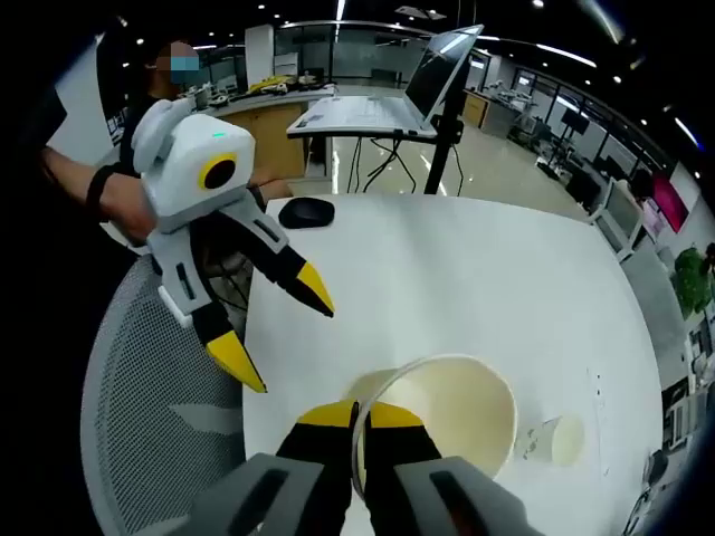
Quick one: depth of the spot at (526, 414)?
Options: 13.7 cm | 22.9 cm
22.9 cm
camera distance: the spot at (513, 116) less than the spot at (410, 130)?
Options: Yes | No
No
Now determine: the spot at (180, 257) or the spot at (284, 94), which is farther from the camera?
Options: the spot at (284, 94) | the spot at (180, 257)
the spot at (284, 94)
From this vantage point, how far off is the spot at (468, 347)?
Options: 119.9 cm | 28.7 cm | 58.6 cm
28.7 cm
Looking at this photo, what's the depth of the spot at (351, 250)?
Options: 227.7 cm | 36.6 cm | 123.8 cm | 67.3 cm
36.6 cm
